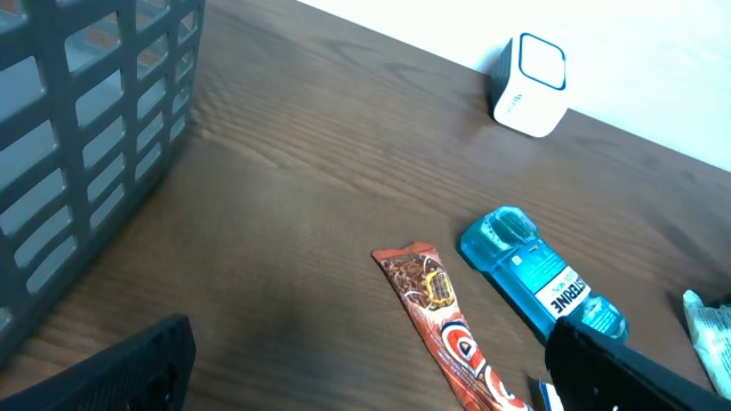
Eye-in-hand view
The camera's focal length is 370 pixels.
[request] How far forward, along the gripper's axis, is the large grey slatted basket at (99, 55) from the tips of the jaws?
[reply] 6.6 cm
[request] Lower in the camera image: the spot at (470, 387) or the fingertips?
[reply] The spot at (470, 387)
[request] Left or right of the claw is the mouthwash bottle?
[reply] Right
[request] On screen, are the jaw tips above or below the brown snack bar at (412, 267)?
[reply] Below
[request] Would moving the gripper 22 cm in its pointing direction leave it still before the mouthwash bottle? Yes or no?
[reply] No
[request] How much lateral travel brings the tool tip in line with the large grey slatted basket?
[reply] 9.2 cm to the left
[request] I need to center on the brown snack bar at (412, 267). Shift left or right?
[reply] Right
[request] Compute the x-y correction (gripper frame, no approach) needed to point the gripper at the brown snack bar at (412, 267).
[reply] 3.3 cm to the right; 8.4 cm down
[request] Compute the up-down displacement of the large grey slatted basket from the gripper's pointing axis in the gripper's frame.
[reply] 6.3 cm up
